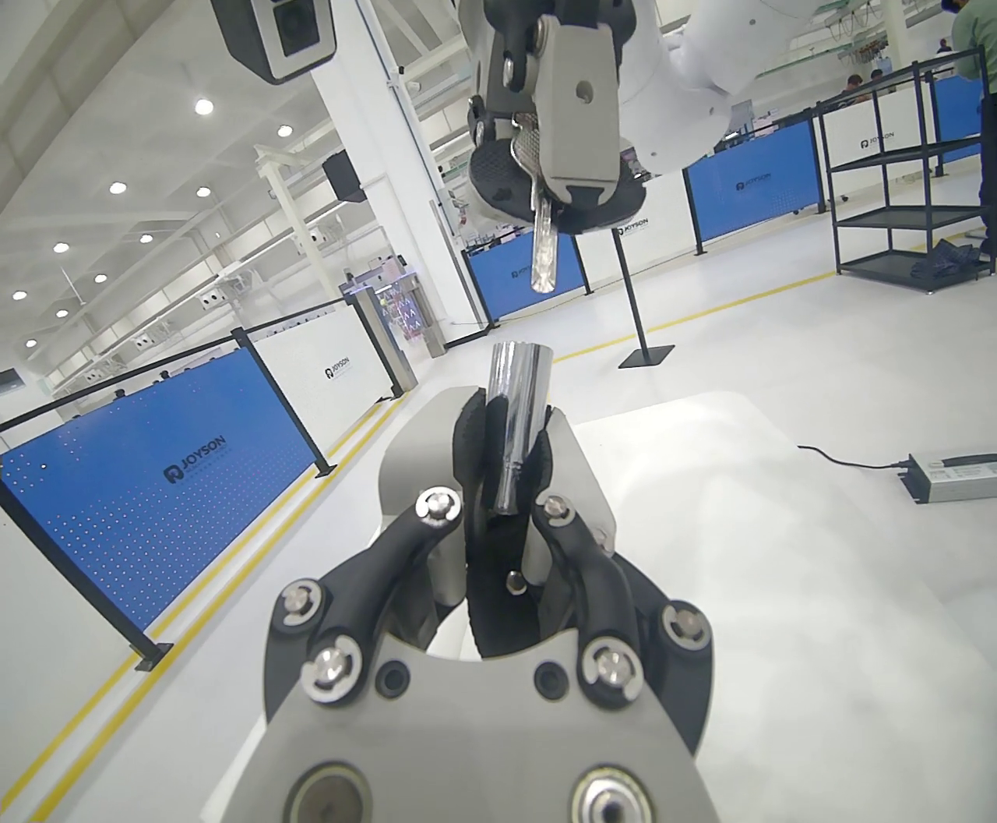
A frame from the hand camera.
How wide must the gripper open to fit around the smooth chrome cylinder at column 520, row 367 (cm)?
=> 1.6 cm.
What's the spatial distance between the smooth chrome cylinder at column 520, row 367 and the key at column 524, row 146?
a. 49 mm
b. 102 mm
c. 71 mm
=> c. 71 mm
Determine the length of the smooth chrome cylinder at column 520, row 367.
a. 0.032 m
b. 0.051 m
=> b. 0.051 m
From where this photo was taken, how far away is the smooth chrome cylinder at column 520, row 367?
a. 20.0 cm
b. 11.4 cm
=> b. 11.4 cm
